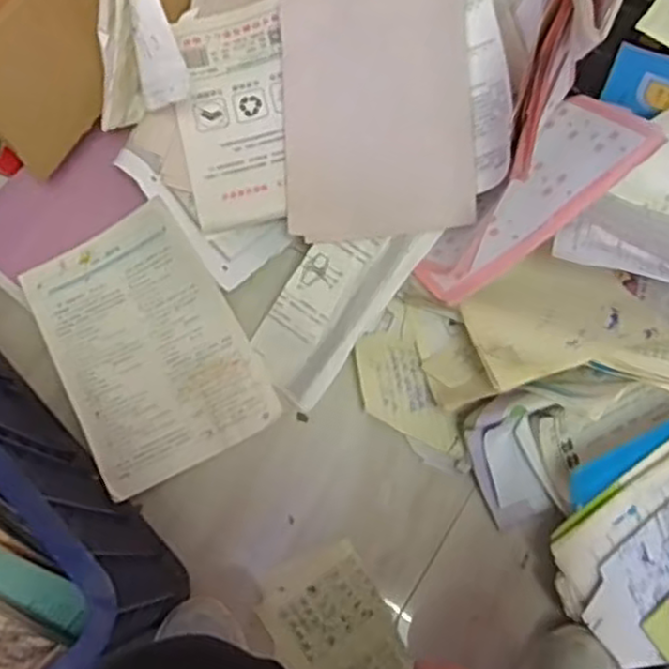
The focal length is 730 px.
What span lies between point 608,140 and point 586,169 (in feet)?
0.15

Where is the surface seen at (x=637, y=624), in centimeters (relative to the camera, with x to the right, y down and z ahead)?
(29.3, 28.1, 70.4)

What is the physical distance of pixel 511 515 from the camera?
76.9 cm

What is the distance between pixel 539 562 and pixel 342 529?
0.21 metres

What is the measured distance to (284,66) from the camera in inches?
32.21

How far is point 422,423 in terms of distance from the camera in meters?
0.79

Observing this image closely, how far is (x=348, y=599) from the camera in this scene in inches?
29.73

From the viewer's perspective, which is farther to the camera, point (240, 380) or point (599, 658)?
point (240, 380)

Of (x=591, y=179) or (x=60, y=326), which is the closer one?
(x=591, y=179)

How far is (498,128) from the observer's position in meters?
0.76

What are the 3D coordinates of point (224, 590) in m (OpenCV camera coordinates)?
(-0.113, 0.265, 0.763)

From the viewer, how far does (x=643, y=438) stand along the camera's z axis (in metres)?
0.72

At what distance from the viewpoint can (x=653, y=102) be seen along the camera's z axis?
31.29 inches

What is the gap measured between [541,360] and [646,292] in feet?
0.57

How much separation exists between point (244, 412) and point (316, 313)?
13.6 centimetres

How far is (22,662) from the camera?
48.3 centimetres

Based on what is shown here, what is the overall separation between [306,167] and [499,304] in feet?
0.87

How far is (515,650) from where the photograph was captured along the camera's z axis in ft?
2.40

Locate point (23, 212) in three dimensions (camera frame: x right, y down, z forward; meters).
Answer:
(-0.366, -0.144, 0.862)

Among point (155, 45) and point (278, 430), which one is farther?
point (278, 430)

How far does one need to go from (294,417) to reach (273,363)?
0.06 metres
